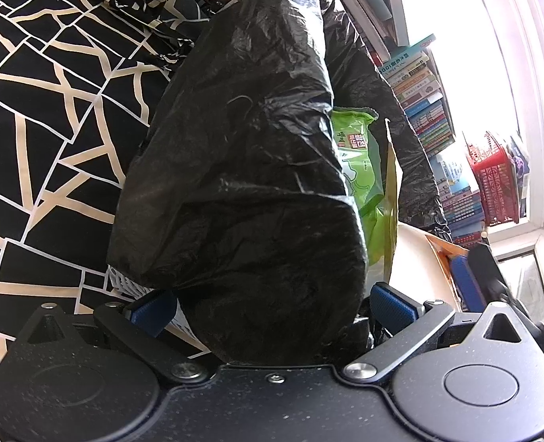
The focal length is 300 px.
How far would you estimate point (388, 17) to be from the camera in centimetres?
31.3

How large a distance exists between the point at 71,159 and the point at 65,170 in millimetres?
12

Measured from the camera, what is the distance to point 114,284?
228 millimetres

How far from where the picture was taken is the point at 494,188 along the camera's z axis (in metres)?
0.505

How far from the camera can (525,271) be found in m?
0.842

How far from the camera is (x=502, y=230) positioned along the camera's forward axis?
2.376ft

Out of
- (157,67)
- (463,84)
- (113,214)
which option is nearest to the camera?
(113,214)

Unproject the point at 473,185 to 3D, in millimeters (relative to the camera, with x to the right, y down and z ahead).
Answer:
(403, -69, 490)

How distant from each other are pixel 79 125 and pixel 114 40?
0.433 feet

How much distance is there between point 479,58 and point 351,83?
1.481 ft

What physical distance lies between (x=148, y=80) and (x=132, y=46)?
5.5 centimetres

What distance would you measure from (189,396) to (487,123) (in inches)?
29.27

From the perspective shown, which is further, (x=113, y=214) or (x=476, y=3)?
(x=476, y=3)

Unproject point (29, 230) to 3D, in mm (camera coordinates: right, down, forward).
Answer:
(-190, 9, 175)

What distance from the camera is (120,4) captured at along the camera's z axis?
0.904ft

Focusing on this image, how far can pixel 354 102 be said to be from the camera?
0.265 metres

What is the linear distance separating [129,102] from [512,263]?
107.4 centimetres

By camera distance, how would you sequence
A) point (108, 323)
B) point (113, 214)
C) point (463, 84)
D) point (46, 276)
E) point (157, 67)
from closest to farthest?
point (108, 323) < point (46, 276) < point (113, 214) < point (157, 67) < point (463, 84)

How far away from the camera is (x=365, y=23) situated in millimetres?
329

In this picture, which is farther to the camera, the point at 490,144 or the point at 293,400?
the point at 490,144

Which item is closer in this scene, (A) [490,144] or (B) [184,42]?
(B) [184,42]

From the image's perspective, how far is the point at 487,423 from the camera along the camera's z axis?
0.035 metres

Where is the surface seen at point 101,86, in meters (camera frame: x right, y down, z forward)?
(-0.179, -0.138, 0.249)
